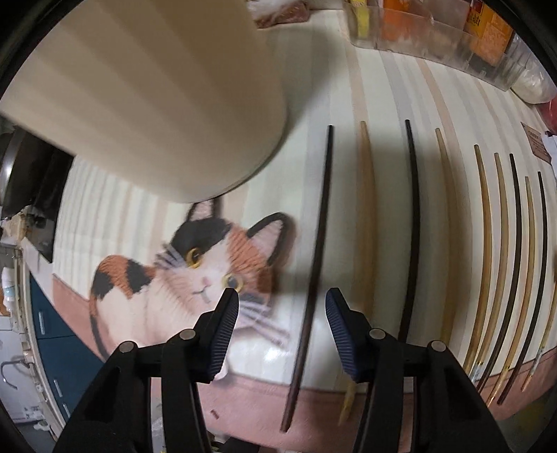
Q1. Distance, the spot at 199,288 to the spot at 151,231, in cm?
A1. 8.7

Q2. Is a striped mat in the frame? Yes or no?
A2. yes

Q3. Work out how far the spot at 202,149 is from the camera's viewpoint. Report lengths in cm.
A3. 12.1

